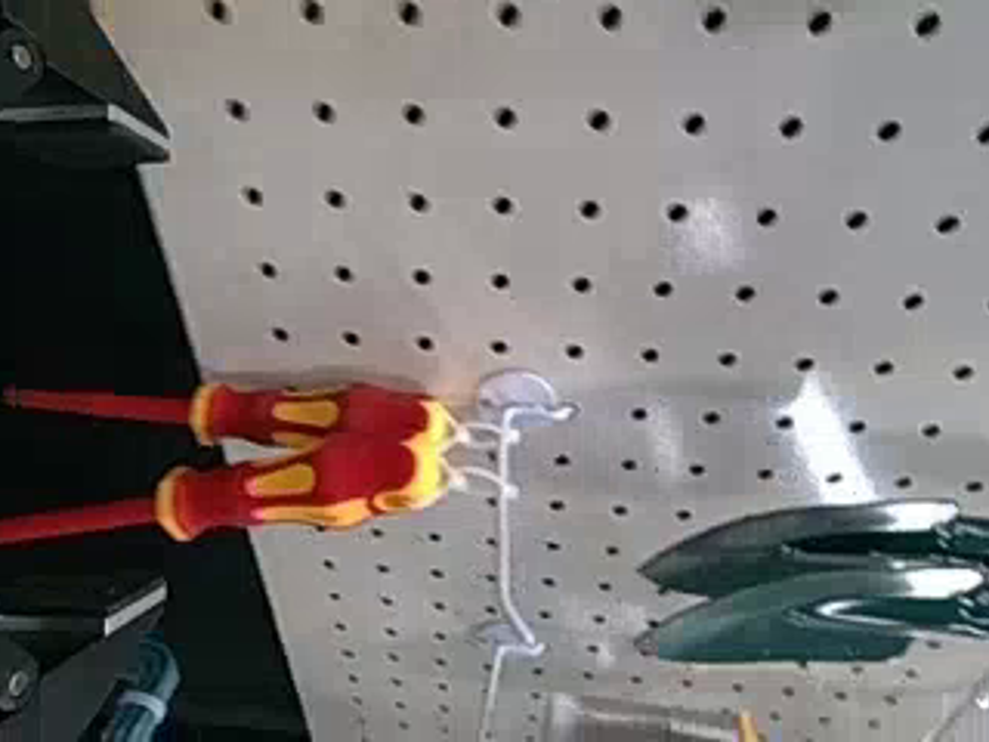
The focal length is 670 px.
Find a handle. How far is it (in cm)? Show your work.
Location: (360, 477)
Edge pixels: (160, 495), (440, 473)
Span in pixels = √((440 - 160)² + (495 - 473)²) = 281 px
Real span ≈ 9.9 cm
Distance from the camera = focal length · real span / span in pixels = 670 · 9.9 / 281 = 23.6 cm
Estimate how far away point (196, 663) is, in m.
0.508
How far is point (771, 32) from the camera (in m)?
0.190
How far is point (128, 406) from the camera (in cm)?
27.1
